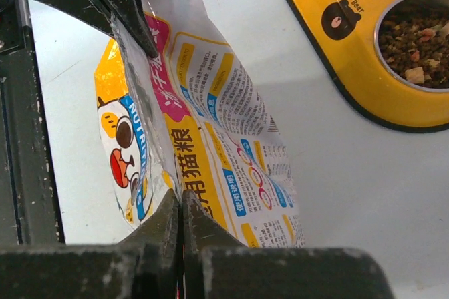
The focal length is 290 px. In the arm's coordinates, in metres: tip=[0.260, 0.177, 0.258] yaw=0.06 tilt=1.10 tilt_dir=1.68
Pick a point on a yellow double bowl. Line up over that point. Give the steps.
Yellow double bowl: pixel (410, 108)
Going straight down, the gripper lands at: (204, 212)
Gap right in the image ≈ 0.265 m
Gap up in the image ≈ 0.124 m
Image right, in the arm's axes = (cos(yaw), sin(yaw)) = (cos(0.06), sin(0.06)) = (0.998, 0.060)
Image up, in the arm's axes = (-sin(yaw), cos(yaw)) = (-0.060, 0.998)
Move = gap right × image right + gap up × image up = 0.265 × (0.998, 0.060) + 0.124 × (-0.060, 0.998) = (0.257, 0.140) m
New position = tip + move = (0.260, 0.177) + (0.257, 0.140) = (0.517, 0.317) m
Length of the move = √(0.257² + 0.140²) = 0.293 m
Lined up before the move (within 0.02 m)? 0.293 ≥ 0.02, so no
